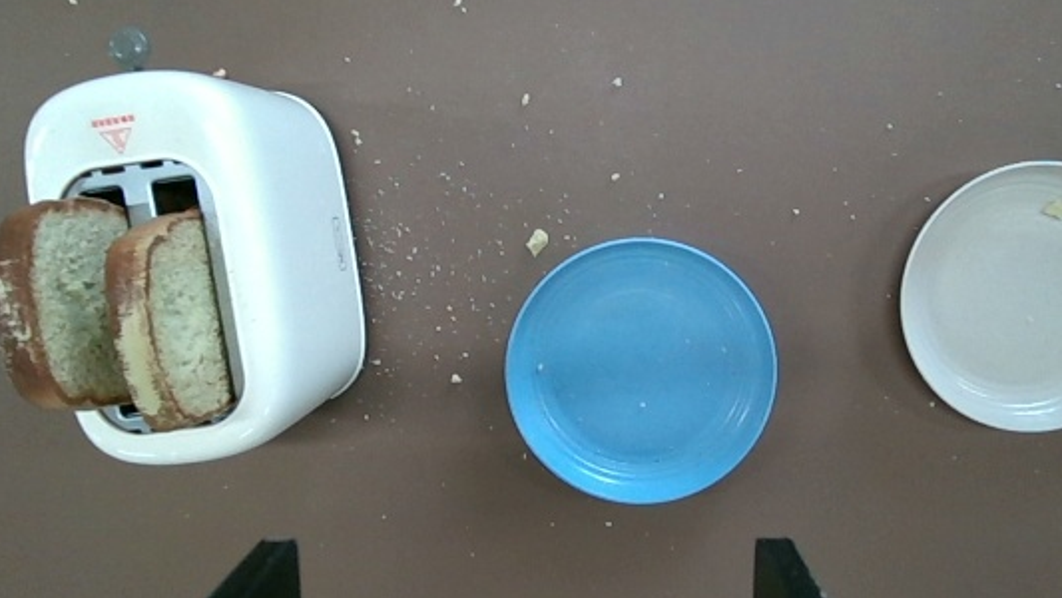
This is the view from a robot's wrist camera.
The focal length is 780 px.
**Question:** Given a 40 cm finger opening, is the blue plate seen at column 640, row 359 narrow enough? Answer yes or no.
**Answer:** Yes

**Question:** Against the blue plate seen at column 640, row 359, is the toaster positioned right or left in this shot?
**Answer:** Left

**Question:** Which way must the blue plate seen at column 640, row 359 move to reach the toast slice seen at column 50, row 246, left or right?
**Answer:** Left

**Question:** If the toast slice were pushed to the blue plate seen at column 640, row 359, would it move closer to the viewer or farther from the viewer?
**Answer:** Farther

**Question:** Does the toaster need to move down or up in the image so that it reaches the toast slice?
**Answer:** Down

